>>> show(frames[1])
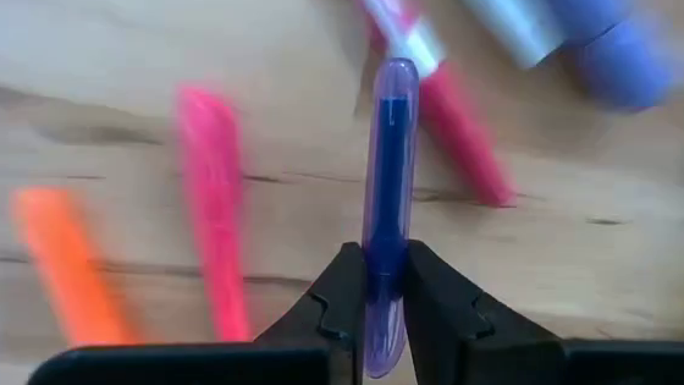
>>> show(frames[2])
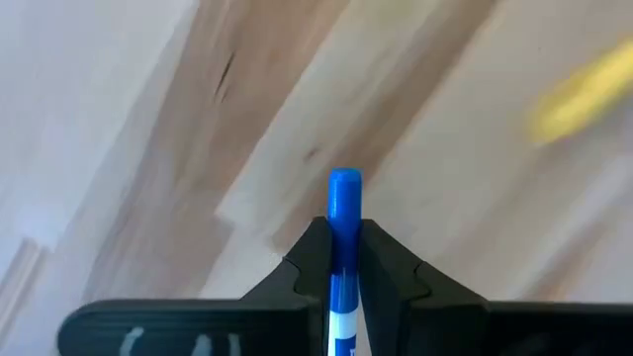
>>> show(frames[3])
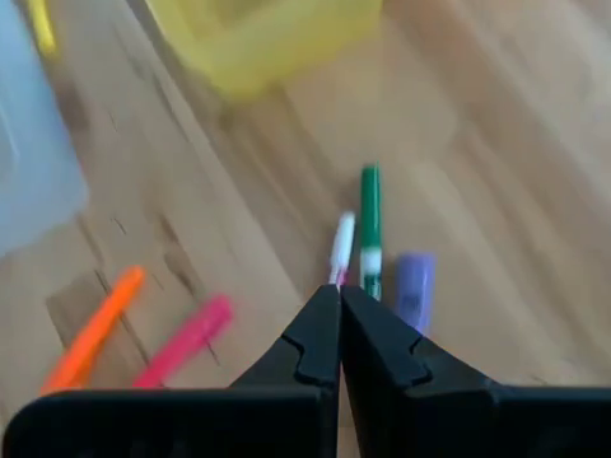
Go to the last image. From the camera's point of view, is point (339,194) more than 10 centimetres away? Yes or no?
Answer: Yes.
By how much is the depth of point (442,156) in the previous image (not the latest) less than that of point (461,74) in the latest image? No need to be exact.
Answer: 12 centimetres.
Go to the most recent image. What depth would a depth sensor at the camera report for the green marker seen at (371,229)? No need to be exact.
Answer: About 22 centimetres.
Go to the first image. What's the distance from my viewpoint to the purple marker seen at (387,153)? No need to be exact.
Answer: About 9 centimetres.
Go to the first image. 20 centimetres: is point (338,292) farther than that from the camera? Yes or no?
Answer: No.
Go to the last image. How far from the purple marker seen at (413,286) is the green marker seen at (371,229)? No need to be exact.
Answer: About 4 centimetres.
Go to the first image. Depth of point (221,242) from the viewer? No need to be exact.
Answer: About 13 centimetres.
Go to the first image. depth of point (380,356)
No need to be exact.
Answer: About 10 centimetres.
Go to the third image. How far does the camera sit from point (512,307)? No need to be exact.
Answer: About 21 centimetres.
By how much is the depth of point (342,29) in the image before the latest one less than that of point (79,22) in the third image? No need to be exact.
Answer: 16 centimetres.
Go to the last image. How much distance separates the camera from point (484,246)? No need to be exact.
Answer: About 22 centimetres.
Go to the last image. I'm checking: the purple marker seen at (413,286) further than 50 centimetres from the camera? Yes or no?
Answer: No.
